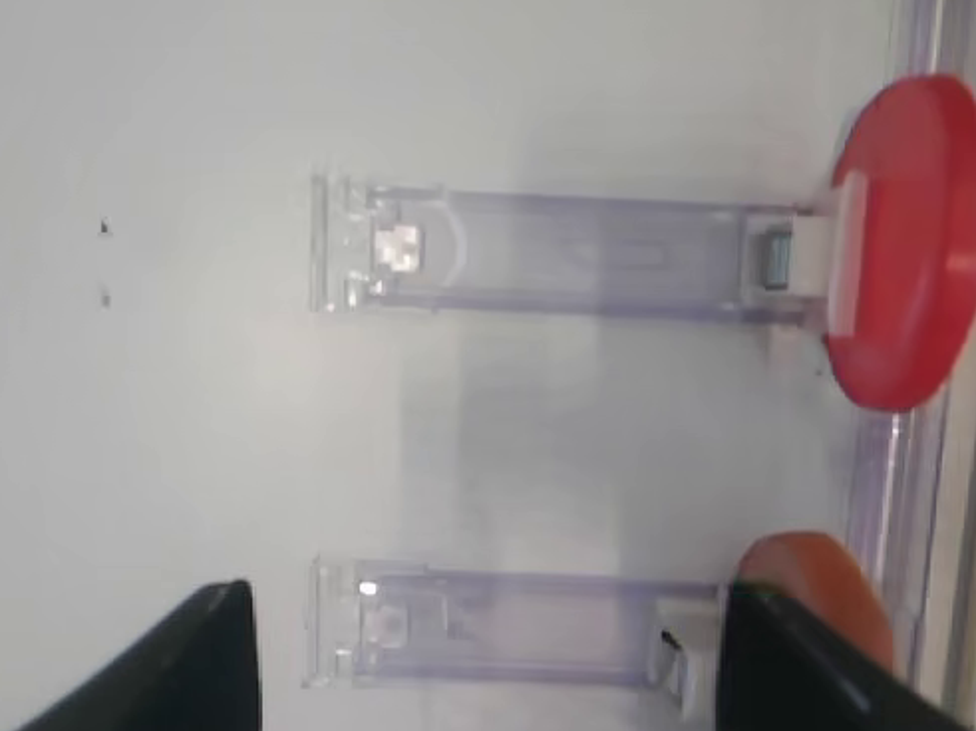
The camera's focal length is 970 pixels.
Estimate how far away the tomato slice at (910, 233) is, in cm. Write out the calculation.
Physical span ≈ 7.9 cm
Endpoints: (901, 412), (919, 75)
Apparent span = √((919 - 901)² + (412 - 75)²) = 337 px
Depth = focal length × physical span / apparent span = 970 × 7.9 / 337 = 22.7 cm
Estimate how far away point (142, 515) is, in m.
0.300
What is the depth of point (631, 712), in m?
0.310
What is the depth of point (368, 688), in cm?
30.8
